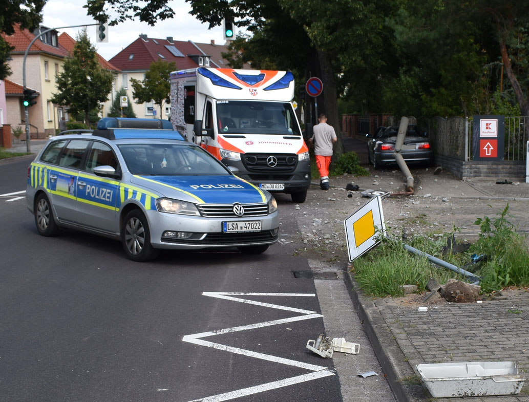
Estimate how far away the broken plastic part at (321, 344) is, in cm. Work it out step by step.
Edge pixels: (306, 346), (332, 346)
Actual span ≈ 20.2 cm
Apparent span = 332 - 306 = 26 px
Focal length ≈ 700 px
Depth = focal length * actual span / apparent span = 700 * 20.2 / 26 = 543.8 cm
